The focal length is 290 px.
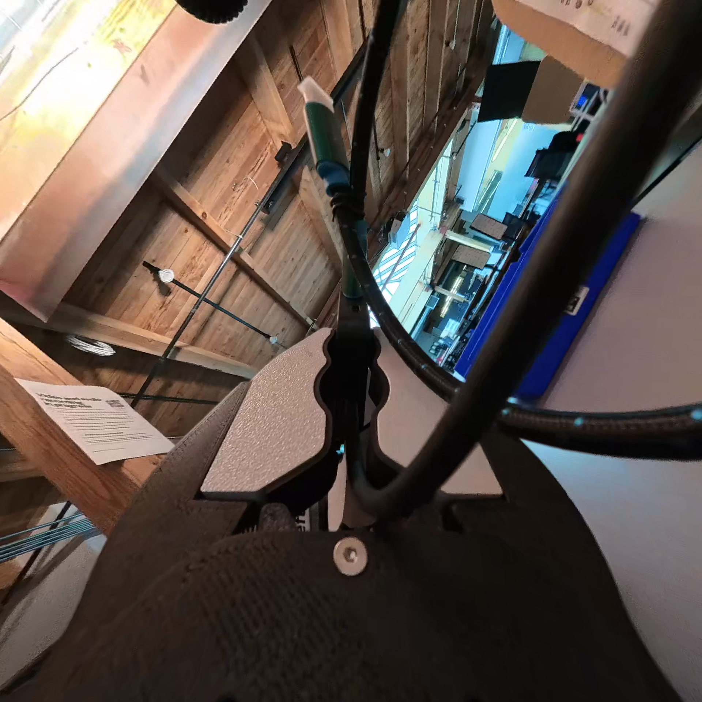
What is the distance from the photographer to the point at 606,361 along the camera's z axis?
0.928 ft

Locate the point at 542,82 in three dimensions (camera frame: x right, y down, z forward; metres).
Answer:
(0.937, -1.318, 1.444)

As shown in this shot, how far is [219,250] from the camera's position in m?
3.210

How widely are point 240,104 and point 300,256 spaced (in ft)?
6.724

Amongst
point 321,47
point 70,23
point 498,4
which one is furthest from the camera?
point 321,47

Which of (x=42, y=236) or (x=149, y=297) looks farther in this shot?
(x=149, y=297)

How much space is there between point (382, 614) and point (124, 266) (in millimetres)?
3166

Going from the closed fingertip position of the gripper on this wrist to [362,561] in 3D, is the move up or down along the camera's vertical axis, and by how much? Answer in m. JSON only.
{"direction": "down", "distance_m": 0.044}

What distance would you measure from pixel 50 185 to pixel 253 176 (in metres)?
2.092

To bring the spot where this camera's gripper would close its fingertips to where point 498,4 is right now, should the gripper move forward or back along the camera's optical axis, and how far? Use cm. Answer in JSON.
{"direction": "forward", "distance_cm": 20.7}

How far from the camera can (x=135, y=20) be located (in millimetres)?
1456

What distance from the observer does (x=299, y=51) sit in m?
2.933

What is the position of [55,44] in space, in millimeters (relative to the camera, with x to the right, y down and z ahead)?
(-1266, -1313, 1263)

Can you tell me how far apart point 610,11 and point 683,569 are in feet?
1.447

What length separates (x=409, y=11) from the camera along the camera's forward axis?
3949 millimetres

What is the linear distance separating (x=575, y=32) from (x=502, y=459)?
1.527 ft

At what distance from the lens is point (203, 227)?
2.787 meters

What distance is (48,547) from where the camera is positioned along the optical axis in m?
2.866

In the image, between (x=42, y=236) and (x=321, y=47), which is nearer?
(x=42, y=236)

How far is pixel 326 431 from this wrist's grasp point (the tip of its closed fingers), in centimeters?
7.3

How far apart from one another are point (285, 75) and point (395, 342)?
3968 mm

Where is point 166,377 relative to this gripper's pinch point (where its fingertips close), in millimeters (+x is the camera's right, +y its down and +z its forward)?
(-2129, 319, 3261)

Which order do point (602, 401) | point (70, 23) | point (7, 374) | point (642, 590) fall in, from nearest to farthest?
point (642, 590) → point (602, 401) → point (7, 374) → point (70, 23)

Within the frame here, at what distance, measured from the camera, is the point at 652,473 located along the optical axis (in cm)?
17.2

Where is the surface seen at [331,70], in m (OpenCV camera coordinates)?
(-0.222, -3.237, 3.402)

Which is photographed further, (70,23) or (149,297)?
(149,297)

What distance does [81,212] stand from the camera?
135.5 centimetres
